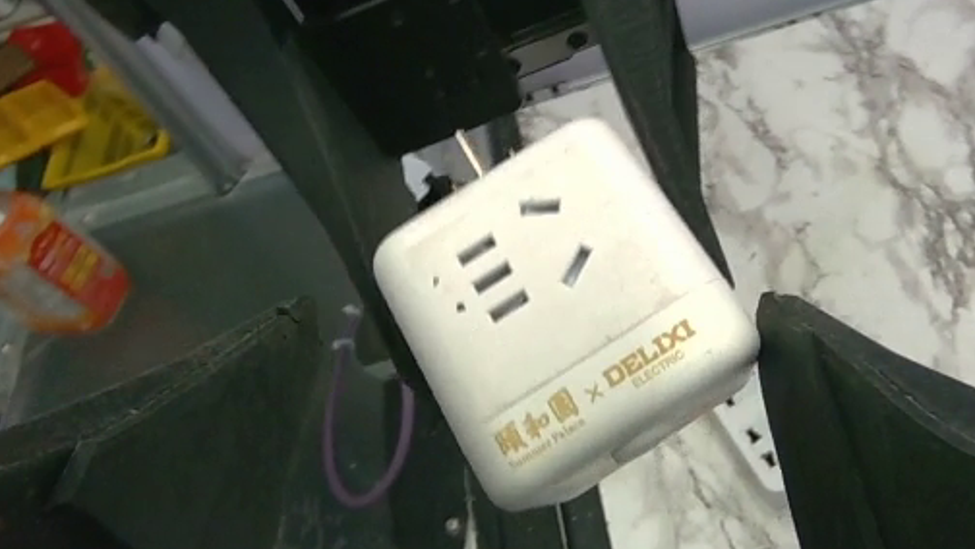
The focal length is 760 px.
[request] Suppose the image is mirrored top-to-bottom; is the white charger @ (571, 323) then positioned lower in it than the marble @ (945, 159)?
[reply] no
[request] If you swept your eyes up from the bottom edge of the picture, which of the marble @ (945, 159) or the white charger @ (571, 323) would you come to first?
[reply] the white charger
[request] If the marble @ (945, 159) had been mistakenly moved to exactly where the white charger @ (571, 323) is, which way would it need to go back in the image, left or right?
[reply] right
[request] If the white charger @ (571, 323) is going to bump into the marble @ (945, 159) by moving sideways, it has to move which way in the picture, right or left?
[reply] right
